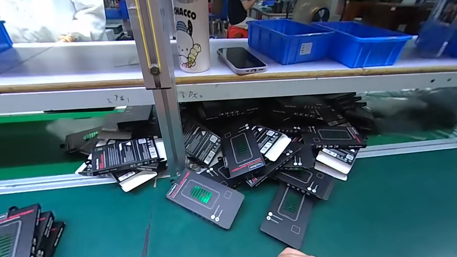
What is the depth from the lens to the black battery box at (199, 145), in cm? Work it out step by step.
Edges: (182, 128), (217, 152)
Actual size across the line of sight ≈ 10.6 cm
Size in pixels = √((217 - 182)² + (152 - 128)²) = 42 px
Focal length ≈ 210 px
Depth = focal length · actual size / size in pixels = 210 · 10.6 / 42 = 53.0 cm
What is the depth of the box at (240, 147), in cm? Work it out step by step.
Edges: (231, 128), (249, 172)
Actual size across the line of sight ≈ 11.2 cm
Size in pixels = √((249 - 231)² + (172 - 128)²) = 48 px
Depth = focal length · actual size / size in pixels = 210 · 11.2 / 48 = 49.0 cm
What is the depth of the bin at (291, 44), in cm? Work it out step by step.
Edges: (248, 32), (327, 52)
Actual size across the line of sight ≈ 21.3 cm
Size in pixels = √((327 - 248)² + (52 - 32)²) = 81 px
Depth = focal length · actual size / size in pixels = 210 · 21.3 / 81 = 55.2 cm
